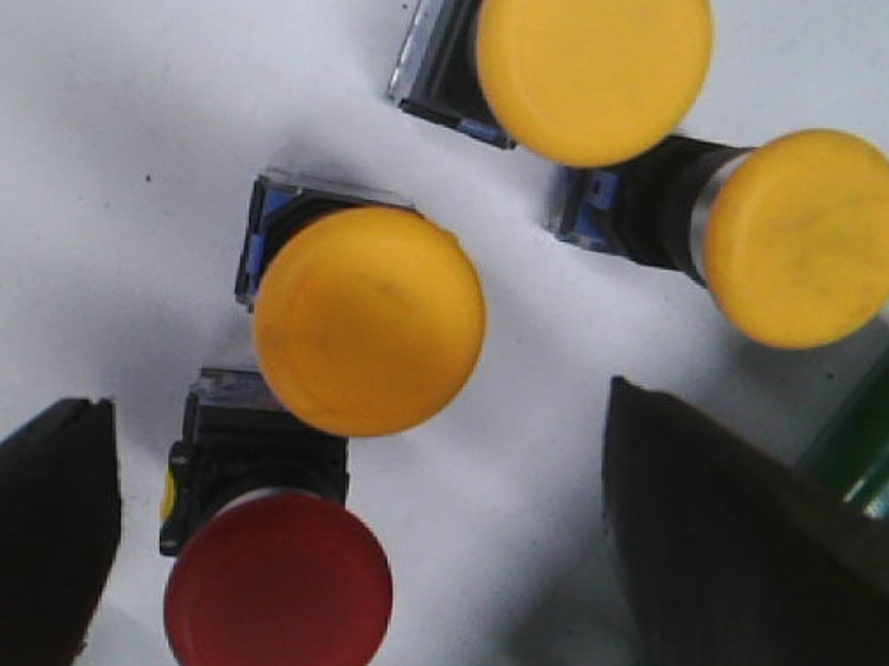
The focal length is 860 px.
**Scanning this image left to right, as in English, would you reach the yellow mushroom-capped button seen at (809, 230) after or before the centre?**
After

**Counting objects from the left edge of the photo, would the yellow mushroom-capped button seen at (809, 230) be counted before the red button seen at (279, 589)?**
No

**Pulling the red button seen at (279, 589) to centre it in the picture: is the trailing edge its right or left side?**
Left

